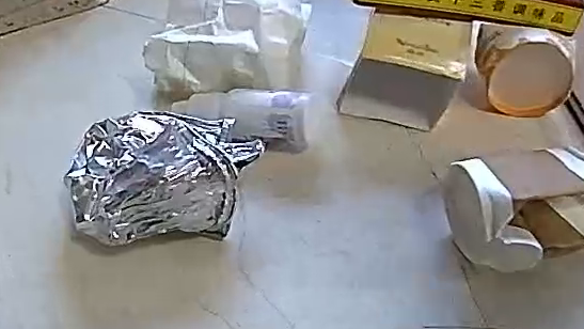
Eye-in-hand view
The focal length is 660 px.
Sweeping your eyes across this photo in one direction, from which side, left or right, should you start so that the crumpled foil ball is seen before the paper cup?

left

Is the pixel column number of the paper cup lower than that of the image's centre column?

no

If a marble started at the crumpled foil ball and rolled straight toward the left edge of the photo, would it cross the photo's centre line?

no

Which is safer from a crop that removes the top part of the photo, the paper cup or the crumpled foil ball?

the crumpled foil ball

